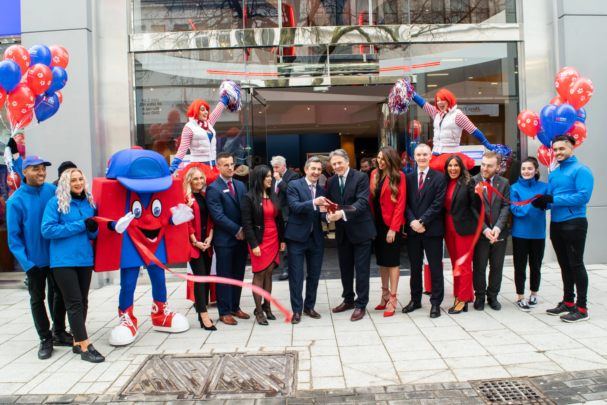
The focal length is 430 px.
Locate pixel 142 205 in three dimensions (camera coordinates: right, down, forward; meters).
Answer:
(-1.60, 0.03, 4.21)

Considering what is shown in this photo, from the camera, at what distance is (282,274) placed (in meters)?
6.79

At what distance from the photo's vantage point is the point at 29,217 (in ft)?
12.8

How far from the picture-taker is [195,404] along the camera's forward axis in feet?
9.88

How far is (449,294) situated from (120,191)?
13.7 ft

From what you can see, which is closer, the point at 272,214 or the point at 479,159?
the point at 272,214

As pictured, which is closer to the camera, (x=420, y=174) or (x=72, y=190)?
(x=72, y=190)

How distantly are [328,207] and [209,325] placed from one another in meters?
1.79

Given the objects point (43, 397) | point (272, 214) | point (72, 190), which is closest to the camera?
point (43, 397)

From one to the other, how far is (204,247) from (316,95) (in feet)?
20.0

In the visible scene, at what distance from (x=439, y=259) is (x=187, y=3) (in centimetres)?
577

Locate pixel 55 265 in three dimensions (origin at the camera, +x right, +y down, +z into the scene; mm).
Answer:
(-2185, 555, 3746)

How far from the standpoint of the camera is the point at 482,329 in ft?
14.0

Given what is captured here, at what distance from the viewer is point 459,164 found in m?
4.73

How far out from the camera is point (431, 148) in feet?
21.9

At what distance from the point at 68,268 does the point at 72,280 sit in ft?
0.38

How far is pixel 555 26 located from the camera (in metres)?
6.69

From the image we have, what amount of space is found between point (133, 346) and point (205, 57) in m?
4.81

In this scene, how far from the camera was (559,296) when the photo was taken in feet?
17.2

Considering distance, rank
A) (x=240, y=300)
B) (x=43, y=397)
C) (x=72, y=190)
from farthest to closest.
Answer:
(x=240, y=300)
(x=72, y=190)
(x=43, y=397)

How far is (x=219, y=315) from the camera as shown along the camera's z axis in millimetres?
4879

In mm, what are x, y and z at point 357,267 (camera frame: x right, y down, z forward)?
(602, 726, 4730)

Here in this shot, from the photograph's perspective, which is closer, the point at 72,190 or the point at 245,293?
the point at 72,190
